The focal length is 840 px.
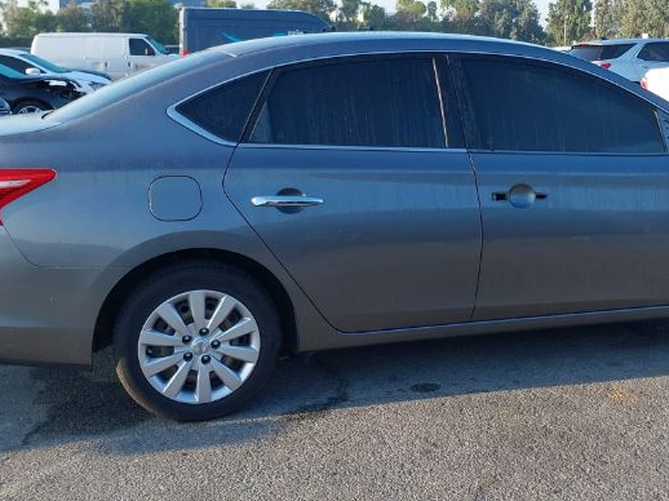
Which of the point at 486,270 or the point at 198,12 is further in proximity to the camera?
the point at 198,12

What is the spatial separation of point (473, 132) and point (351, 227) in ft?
2.66

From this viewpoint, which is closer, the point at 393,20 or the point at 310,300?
the point at 310,300

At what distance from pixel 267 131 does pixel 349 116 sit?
0.41m

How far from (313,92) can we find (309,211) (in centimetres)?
61

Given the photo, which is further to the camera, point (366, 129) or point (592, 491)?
point (366, 129)

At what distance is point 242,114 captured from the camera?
3954 millimetres

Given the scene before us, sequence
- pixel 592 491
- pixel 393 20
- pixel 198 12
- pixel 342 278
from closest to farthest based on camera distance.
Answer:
pixel 592 491 → pixel 342 278 → pixel 198 12 → pixel 393 20

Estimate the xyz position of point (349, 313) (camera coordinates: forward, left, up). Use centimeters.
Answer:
(403, -7, -30)

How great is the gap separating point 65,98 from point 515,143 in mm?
12320

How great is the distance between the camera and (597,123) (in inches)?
170

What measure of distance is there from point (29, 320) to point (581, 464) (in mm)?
2453

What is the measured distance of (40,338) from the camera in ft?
12.6

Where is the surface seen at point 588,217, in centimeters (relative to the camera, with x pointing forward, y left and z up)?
(415, -128, 17)

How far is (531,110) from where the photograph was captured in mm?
4253

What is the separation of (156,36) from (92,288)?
236 ft

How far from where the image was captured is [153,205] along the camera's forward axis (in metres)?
3.75

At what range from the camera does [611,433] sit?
12.2 feet

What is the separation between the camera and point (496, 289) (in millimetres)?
4147

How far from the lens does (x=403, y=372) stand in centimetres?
452

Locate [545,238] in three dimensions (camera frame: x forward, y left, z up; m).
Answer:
(4.11, -1.05, 0.06)

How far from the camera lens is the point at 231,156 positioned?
3.86 m

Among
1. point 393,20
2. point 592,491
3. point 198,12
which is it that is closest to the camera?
point 592,491
